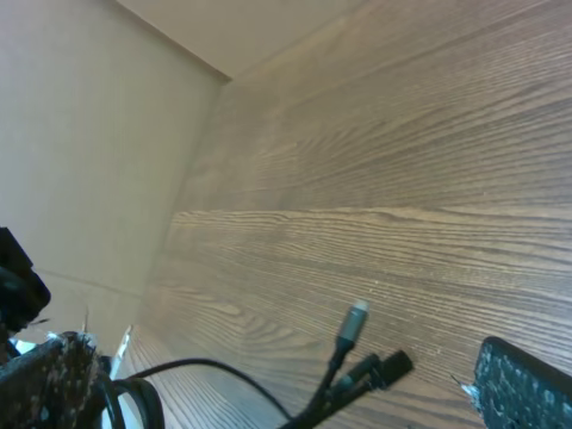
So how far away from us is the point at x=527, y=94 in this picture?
35.2cm
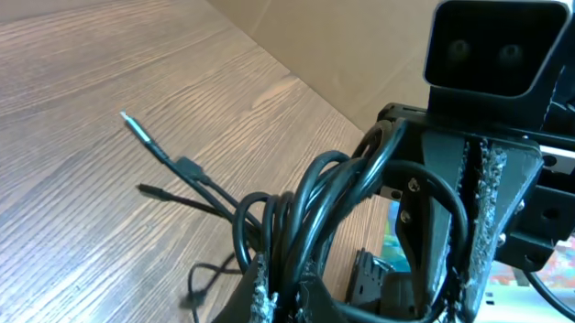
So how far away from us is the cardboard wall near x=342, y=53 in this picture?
80.3cm
